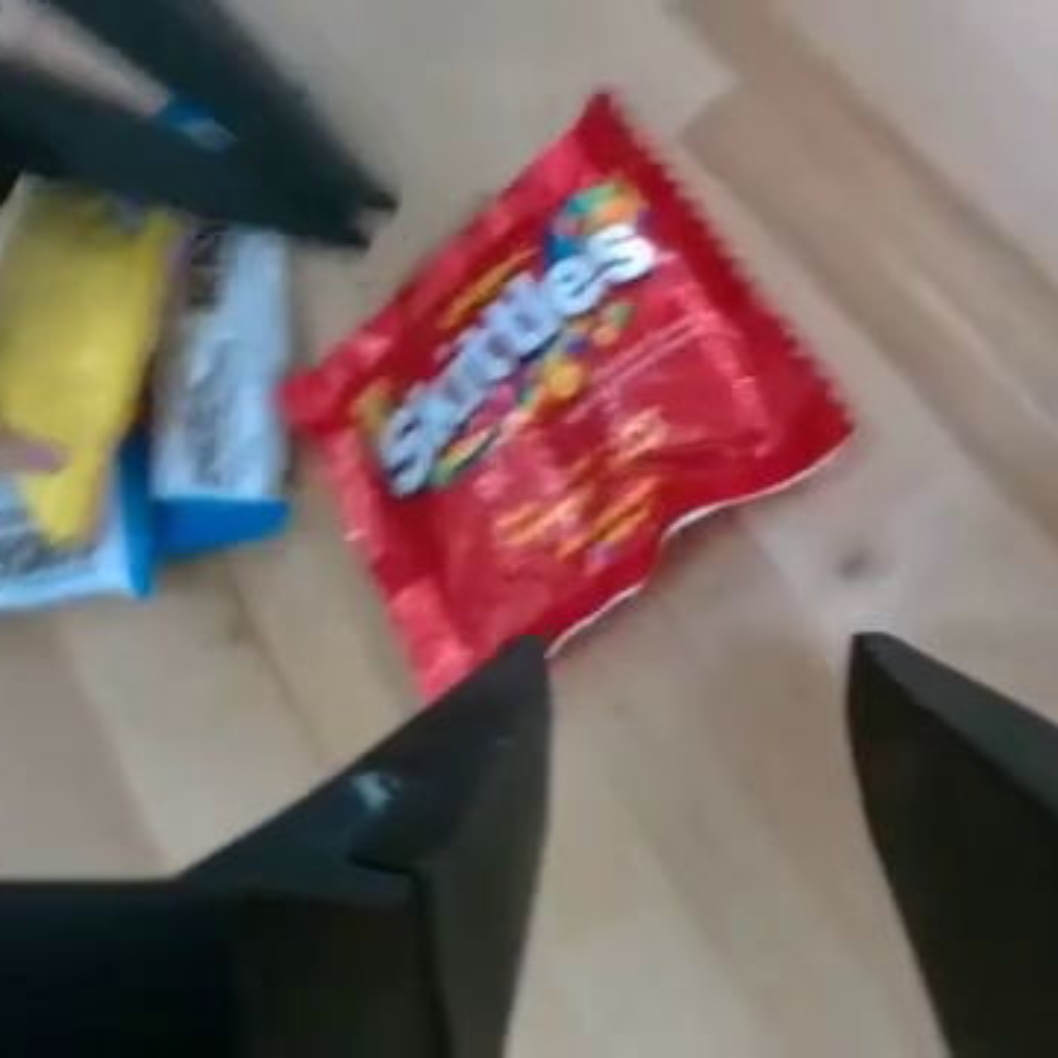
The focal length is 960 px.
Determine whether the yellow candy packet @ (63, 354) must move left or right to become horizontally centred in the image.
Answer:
right
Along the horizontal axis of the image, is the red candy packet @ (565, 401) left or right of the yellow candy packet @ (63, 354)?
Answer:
right
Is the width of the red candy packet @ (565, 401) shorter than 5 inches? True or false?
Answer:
true
